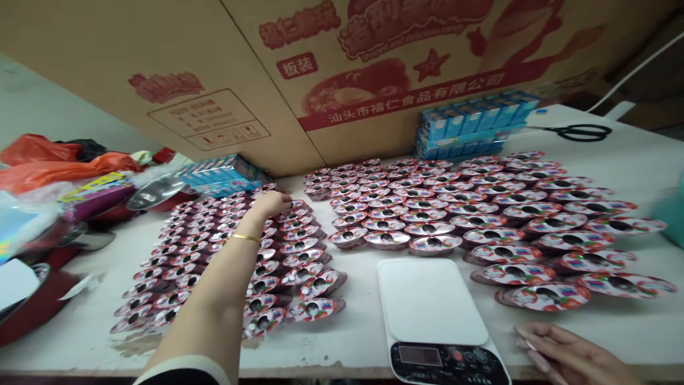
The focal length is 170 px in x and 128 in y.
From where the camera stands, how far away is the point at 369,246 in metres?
0.414

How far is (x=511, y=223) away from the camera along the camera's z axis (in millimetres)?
361

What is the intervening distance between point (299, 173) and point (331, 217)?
0.967ft

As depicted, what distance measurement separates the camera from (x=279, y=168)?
0.641 meters

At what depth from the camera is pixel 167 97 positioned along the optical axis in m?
0.356

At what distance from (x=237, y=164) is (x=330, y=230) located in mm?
387

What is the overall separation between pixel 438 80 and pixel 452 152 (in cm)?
23.5

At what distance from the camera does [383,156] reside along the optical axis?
0.618 metres

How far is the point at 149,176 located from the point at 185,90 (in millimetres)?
768

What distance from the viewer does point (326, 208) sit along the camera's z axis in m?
0.547

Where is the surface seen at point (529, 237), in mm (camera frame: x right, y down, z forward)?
(350, 112, 340)

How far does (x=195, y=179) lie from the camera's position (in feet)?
1.786

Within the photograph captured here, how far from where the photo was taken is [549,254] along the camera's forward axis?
12.43 inches

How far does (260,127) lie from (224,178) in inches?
9.88

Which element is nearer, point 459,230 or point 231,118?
point 459,230

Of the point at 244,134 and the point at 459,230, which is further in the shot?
the point at 244,134

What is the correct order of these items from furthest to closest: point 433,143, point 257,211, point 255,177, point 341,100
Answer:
point 255,177 > point 433,143 > point 341,100 > point 257,211

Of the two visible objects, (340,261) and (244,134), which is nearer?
(340,261)

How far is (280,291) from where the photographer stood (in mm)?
366

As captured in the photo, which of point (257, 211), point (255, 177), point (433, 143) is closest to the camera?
point (257, 211)

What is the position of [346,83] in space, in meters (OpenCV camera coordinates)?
(0.008, -0.304, 0.363)

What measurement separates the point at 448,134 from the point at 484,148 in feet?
0.476

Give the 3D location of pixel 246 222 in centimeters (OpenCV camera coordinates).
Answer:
(-19.1, 8.0, 34.4)
